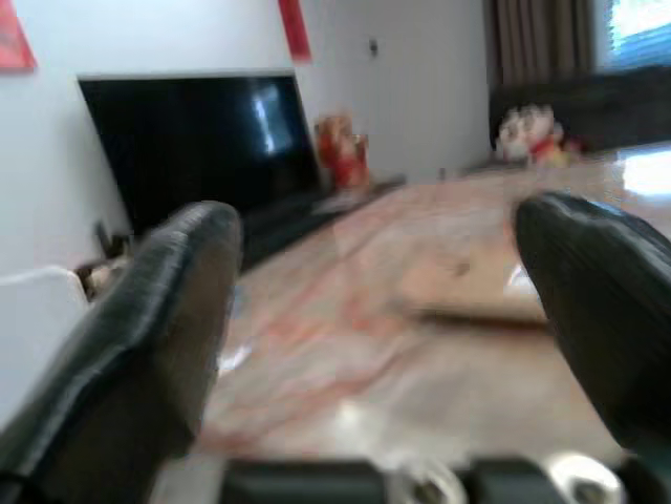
Do you think point (135, 267) or point (355, 315) is closer to the camera?
=> point (135, 267)
Is the separation between point (419, 361) and the camera under 0.1 meters?
=> nope
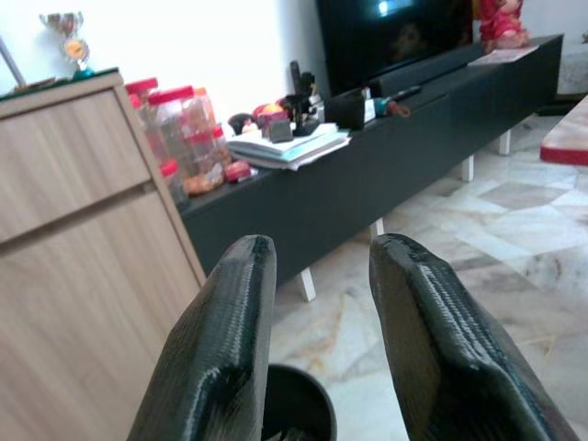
Do you think point (412, 291) or point (80, 385) is closer to the camera?
=> point (412, 291)
Is the separation between point (340, 343) and the camera under 2 meters?
=> yep
